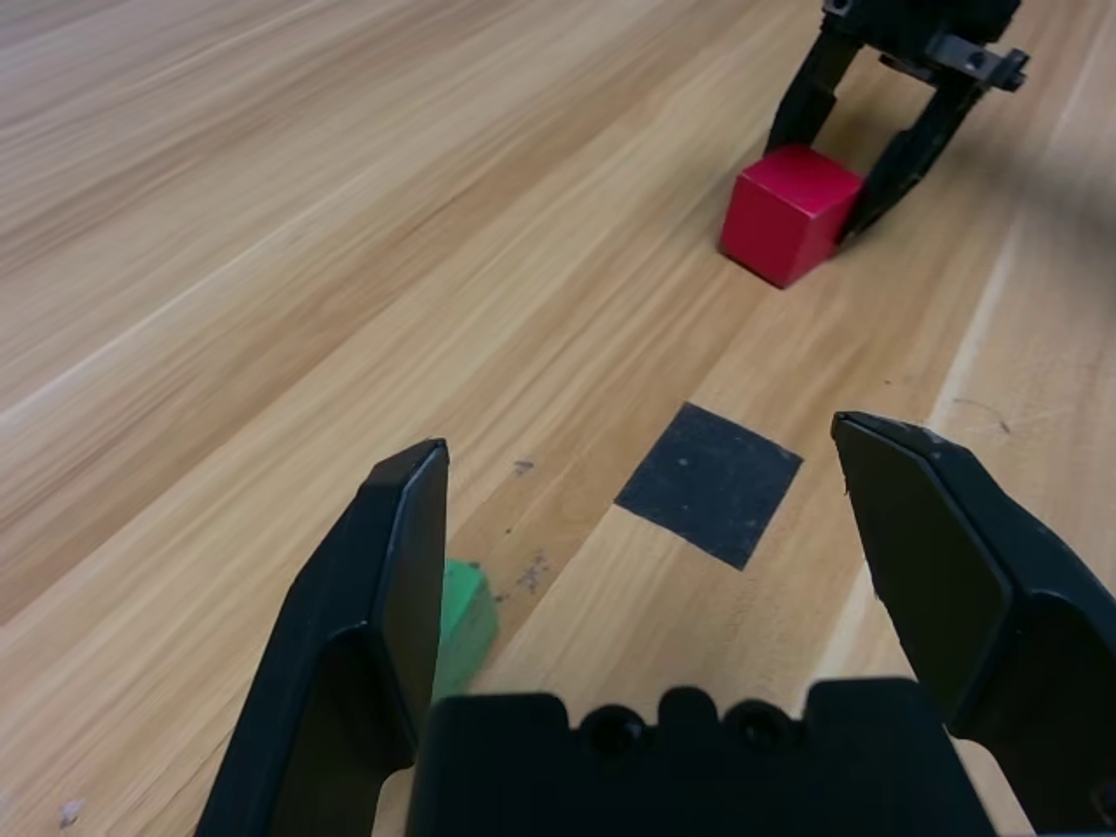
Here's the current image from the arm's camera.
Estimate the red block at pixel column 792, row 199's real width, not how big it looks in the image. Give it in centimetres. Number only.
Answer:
5.1
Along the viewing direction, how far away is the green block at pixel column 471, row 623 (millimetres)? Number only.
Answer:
193
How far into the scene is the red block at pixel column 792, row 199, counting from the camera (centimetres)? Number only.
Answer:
28.7
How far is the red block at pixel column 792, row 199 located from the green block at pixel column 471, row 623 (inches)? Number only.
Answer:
8.5
